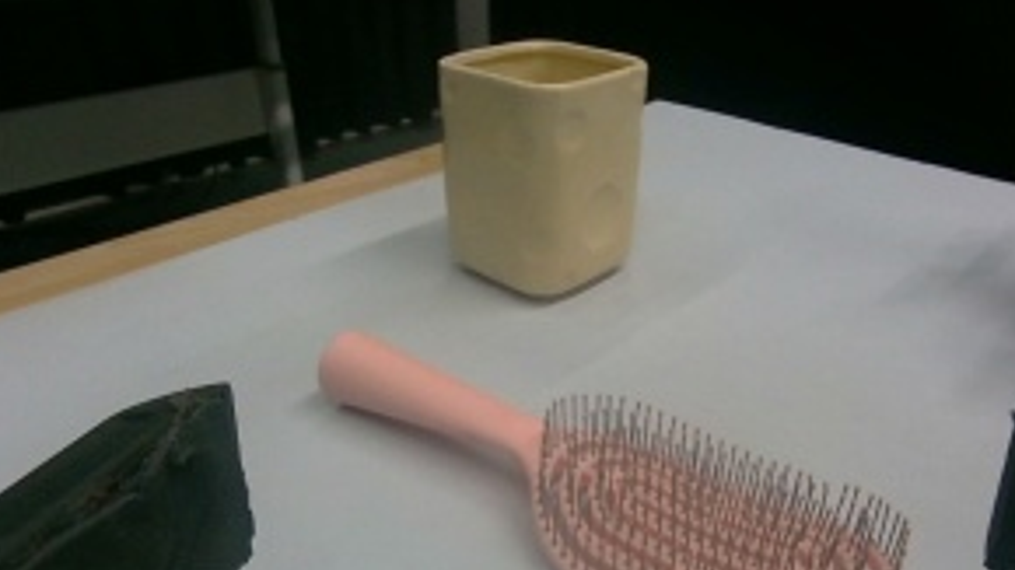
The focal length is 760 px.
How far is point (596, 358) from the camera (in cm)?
35.7
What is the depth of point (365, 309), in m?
0.389
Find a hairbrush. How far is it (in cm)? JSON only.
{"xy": [680, 512], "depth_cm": 26.0}
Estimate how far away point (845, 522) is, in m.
0.268
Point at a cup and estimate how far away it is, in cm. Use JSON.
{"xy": [540, 162], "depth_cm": 34.9}
